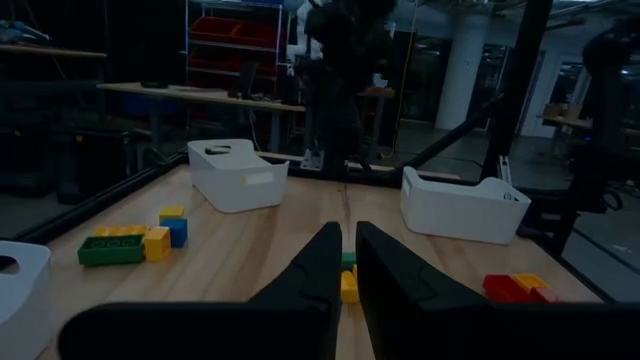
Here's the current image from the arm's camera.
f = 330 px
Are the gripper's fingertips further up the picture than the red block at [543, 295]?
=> yes
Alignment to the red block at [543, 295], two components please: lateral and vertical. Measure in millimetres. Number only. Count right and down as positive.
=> [+239, +188]
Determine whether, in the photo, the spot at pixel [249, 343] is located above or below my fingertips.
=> below
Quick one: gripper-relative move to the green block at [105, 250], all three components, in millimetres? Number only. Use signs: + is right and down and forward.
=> [-262, +144, +225]
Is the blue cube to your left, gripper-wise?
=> yes
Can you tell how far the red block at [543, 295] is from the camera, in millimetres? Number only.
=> 363
